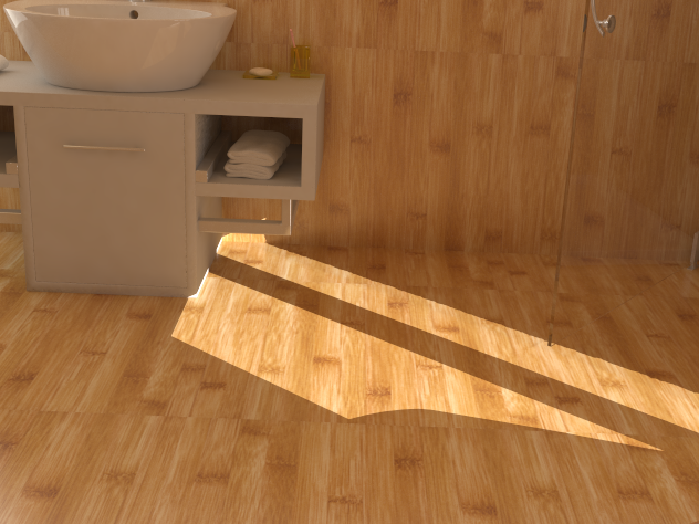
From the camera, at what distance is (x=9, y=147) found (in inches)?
116

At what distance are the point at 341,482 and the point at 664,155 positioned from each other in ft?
4.69

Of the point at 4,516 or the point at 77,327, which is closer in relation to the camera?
the point at 4,516

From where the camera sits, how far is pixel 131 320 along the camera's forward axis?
264cm

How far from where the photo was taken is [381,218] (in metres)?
3.23

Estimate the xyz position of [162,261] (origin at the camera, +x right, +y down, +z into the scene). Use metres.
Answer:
(-0.53, 0.00, 2.76)

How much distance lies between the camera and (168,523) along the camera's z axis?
1807 mm

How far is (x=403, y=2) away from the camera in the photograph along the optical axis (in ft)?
9.79

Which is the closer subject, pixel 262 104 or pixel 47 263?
pixel 262 104

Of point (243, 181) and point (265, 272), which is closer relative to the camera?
point (243, 181)

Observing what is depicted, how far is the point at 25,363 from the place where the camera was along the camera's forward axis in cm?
238

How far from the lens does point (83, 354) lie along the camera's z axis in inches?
96.1

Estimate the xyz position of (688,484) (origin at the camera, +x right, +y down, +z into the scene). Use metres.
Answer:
(0.68, 0.45, 1.98)

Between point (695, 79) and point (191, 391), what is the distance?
1677 millimetres

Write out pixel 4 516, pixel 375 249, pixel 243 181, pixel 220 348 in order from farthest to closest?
pixel 375 249
pixel 243 181
pixel 220 348
pixel 4 516

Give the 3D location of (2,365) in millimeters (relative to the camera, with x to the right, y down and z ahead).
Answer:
(-828, 246, 2368)

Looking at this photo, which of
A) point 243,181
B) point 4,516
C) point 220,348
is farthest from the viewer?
point 243,181

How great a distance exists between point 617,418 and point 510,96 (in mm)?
1223

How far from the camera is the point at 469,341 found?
2595mm

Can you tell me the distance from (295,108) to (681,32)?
3.53 feet

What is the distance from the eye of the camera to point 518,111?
3.09 meters

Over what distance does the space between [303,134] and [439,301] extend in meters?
0.64

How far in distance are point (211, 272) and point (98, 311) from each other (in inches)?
16.3
